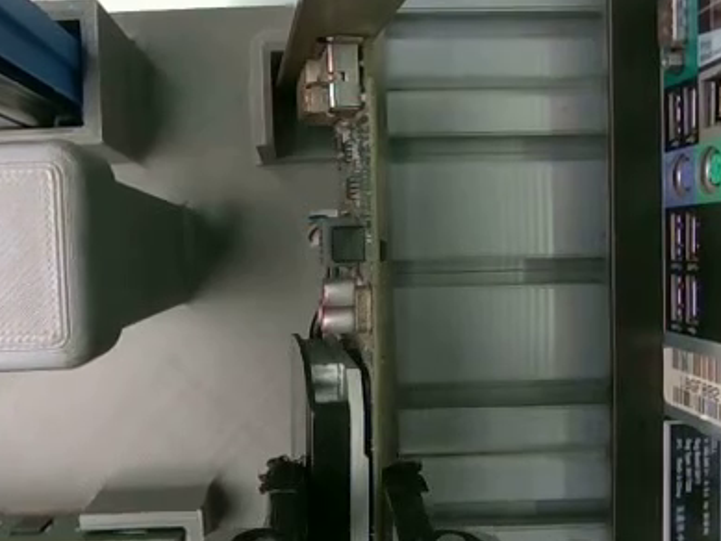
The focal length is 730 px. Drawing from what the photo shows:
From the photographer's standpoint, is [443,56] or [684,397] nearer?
[684,397]

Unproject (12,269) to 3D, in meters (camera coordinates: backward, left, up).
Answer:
(-0.087, 0.043, 0.000)

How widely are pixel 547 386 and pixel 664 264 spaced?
54 mm

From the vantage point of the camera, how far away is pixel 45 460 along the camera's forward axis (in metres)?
0.229

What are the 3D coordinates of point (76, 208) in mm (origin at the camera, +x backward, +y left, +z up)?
(-89, 36, 8)

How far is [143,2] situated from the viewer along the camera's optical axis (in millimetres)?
229

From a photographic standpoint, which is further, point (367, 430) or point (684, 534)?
point (684, 534)

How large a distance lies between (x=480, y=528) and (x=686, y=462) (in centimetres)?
6.7

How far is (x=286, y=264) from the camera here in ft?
0.763

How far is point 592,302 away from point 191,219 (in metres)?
0.132

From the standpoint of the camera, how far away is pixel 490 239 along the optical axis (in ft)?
0.791

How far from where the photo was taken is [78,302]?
0.090m

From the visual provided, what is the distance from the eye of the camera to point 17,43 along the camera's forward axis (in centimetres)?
14.7

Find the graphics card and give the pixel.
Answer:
(362, 213)

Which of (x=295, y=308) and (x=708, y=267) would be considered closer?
(x=708, y=267)

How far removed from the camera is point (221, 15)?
0.226m

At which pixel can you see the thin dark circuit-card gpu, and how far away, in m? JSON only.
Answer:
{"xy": [351, 262], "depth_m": 0.160}

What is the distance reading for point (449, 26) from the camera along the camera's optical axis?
9.36 inches

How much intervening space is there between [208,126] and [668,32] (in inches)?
5.43
